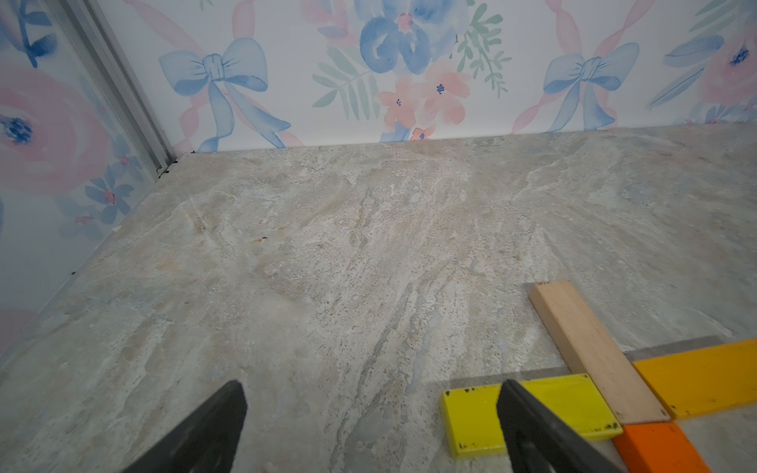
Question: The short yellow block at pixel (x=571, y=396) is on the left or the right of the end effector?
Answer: right

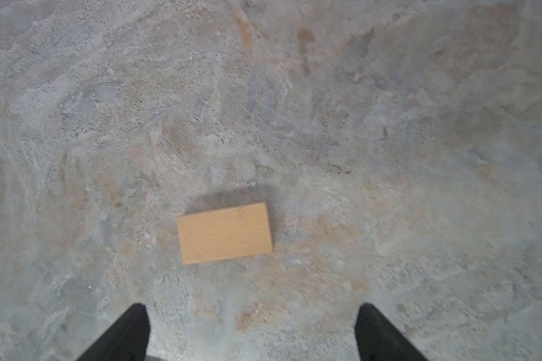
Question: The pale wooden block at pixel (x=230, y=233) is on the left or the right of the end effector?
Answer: left

